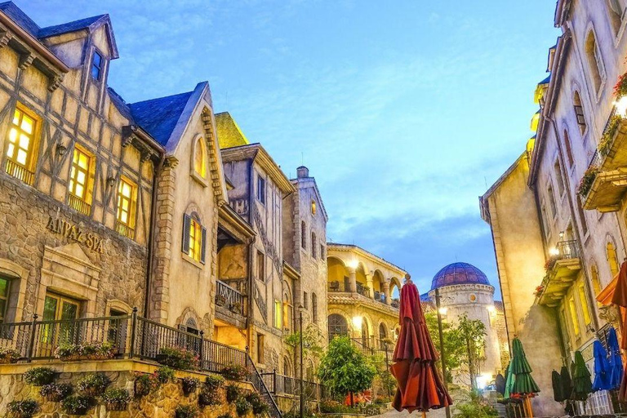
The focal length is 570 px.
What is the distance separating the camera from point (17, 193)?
39.5 ft

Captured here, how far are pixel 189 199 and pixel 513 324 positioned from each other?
16163mm

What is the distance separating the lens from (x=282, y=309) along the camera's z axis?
1186 inches

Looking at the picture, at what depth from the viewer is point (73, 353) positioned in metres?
11.2

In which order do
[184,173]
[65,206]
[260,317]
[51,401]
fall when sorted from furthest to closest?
[260,317] > [184,173] > [65,206] > [51,401]

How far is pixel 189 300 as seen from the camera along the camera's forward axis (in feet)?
59.9

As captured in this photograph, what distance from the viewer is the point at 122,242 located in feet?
51.1

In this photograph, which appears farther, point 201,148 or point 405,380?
point 201,148

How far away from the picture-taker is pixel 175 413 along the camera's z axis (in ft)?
40.8

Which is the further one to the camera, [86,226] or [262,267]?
[262,267]

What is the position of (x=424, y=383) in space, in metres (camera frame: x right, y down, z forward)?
(2.26, 3.54, 11.63)

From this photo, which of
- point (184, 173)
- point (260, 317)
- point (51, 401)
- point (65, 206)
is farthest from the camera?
point (260, 317)

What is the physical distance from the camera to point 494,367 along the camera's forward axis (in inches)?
2117

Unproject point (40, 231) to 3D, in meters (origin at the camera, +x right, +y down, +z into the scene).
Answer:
(-6.01, 0.49, 12.61)

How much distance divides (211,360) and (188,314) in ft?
9.08

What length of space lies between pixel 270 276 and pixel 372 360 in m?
9.58

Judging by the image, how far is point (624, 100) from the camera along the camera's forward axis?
10.7 metres

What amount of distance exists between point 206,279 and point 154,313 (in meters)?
3.81

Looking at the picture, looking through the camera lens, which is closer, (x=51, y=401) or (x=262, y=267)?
(x=51, y=401)

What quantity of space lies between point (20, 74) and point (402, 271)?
41579mm

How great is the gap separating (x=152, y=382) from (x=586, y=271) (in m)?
14.5

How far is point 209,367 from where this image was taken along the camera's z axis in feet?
50.4

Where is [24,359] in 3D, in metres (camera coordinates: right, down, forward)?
(-5.83, 3.04, 11.55)
